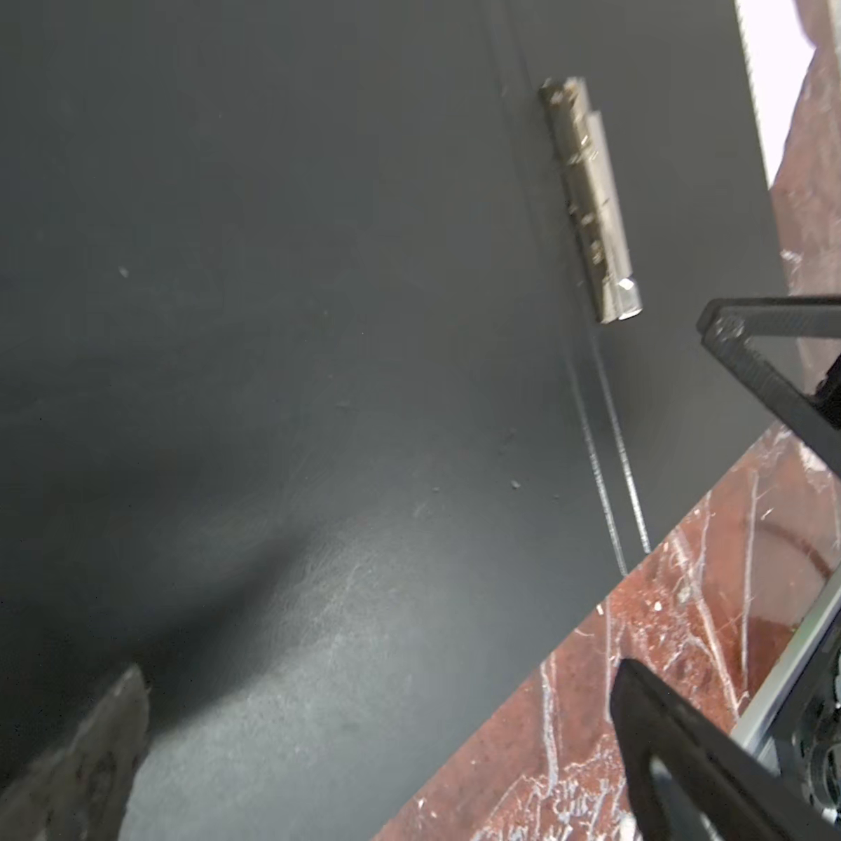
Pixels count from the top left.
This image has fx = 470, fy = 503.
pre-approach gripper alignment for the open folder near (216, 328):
4 cm left and 5 cm up.
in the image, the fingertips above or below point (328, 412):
Below.
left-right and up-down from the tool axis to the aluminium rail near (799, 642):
28 cm right and 18 cm down.
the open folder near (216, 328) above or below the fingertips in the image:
Above.
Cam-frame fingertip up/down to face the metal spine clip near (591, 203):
Up.
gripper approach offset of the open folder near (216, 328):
6 cm.
